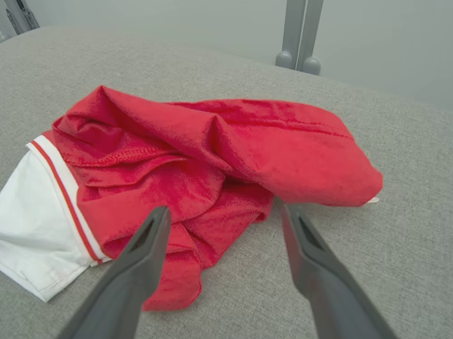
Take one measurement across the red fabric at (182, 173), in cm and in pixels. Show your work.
True size ~ 15.3 cm
Edges: (90, 227), (302, 104)
Size in pixels = sqrt((302 - 90)**2 + (227 - 104)**2) = 245 px
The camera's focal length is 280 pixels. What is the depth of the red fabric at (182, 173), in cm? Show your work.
Depth = focal length * true size / size in pixels = 280 * 15.3 / 245 = 17.5 cm
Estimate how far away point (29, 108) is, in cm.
33.8
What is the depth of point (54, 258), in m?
0.204
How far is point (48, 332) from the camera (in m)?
0.189
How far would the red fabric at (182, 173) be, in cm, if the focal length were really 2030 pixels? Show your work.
Depth = focal length * true size / size in pixels = 2030 * 15.3 / 245 = 126.8 cm
